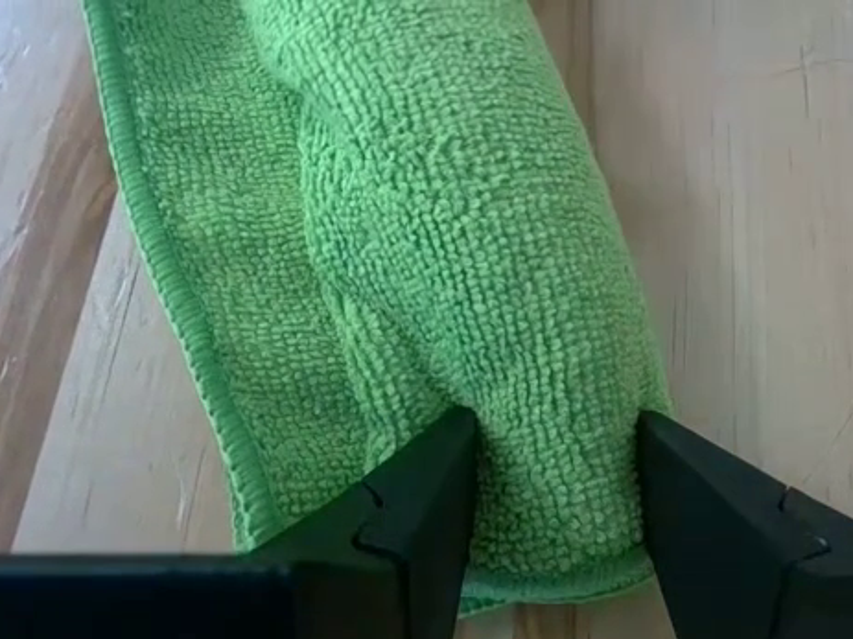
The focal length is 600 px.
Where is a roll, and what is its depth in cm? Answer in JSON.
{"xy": [470, 277], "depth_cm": 10.3}
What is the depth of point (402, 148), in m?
0.106
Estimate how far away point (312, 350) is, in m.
0.121
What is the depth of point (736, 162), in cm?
13.3
